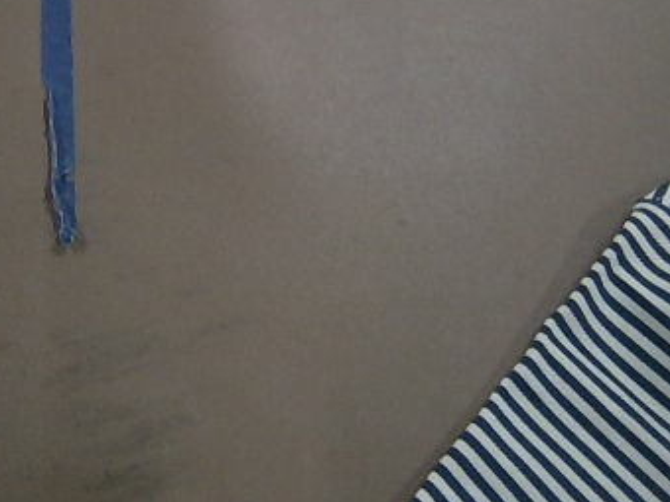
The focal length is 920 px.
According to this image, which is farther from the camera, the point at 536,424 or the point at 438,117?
the point at 438,117

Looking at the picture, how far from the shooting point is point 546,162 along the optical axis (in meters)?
0.32

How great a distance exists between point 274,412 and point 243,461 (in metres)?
0.02

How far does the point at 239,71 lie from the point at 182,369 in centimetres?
10.5

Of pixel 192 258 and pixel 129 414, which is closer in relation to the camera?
pixel 129 414

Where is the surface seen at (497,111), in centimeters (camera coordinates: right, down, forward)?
(5.6, -4.9, 32.1)

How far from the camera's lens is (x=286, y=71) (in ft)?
1.01

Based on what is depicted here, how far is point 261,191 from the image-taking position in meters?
0.28

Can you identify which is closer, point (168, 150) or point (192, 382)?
point (192, 382)

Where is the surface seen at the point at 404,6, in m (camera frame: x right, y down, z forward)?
(0.025, -0.089, 0.332)

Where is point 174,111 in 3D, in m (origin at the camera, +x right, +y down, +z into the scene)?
(-0.052, -0.045, 0.290)

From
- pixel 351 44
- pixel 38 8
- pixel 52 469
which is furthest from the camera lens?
pixel 351 44

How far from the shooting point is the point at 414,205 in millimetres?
296

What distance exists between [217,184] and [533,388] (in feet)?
0.37

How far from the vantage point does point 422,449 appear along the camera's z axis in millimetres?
263

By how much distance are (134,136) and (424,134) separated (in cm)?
9.7

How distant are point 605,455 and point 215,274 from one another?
12.5cm

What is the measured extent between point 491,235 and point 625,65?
0.10 metres

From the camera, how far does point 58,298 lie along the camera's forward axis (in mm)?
255

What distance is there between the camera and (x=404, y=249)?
289 millimetres

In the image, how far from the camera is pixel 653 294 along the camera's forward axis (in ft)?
0.96

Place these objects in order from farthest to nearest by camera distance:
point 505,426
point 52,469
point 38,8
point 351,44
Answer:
point 351,44
point 38,8
point 505,426
point 52,469

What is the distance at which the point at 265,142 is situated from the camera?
0.29 metres
